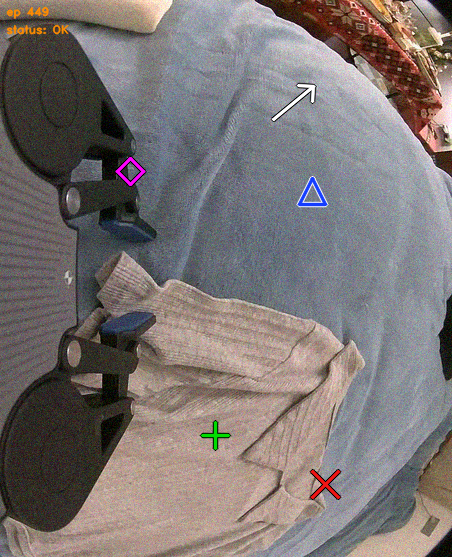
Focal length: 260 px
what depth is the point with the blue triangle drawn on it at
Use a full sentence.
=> The point with the blue triangle drawn on it lies at roughly 8.7 inches from the camera.
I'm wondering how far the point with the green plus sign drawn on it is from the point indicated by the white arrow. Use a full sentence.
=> The point indicated by the white arrow and the point with the green plus sign drawn on it sit about 14.8 inches from each other.
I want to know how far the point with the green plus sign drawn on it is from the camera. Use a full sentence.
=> The point with the green plus sign drawn on it sits 8.7 inches from the camera.
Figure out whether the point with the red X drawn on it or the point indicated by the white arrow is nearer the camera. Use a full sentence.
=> Between the point indicated by the white arrow and the point with the red X drawn on it, the one that comes first in depth is the point indicated by the white arrow.
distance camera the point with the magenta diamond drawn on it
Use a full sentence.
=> The photo places the point with the magenta diamond drawn on it at a depth of 6.1 inches.
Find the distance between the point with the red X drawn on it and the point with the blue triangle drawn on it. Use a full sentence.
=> Measured in 3D, the distance from the point with the red X drawn on it to the point with the blue triangle drawn on it is 18.1 inches.
